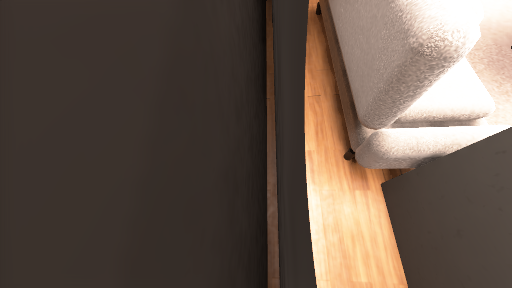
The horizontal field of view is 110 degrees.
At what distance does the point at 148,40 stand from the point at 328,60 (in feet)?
7.52

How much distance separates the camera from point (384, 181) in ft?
4.71

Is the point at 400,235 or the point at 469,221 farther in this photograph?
the point at 400,235

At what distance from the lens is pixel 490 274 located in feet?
2.29

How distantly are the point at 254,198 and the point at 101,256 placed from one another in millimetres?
568

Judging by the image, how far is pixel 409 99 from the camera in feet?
2.43

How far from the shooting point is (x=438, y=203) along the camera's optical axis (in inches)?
36.08

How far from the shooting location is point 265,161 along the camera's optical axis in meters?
1.35

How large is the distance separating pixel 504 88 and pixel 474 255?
189.4cm

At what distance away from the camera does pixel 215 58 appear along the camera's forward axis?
24.3 centimetres

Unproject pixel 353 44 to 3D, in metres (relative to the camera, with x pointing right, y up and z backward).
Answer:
(0.562, 0.574, -1.044)

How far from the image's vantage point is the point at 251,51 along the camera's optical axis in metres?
0.65

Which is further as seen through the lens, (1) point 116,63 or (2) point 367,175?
(2) point 367,175

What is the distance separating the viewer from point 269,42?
2272 millimetres

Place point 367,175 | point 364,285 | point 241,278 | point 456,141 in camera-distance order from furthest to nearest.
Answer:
point 367,175 → point 364,285 → point 456,141 → point 241,278

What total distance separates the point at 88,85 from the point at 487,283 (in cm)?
129.9

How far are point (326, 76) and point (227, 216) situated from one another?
2.03m

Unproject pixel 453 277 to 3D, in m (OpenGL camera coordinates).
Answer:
(0.926, -0.626, -0.848)

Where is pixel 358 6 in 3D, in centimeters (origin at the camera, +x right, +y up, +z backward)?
(55.0, 73.8, -97.1)

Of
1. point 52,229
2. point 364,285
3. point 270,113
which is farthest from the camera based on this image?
point 270,113

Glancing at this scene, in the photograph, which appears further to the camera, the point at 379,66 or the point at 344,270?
the point at 344,270

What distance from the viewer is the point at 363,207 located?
1374mm

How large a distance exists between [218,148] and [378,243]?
1534mm
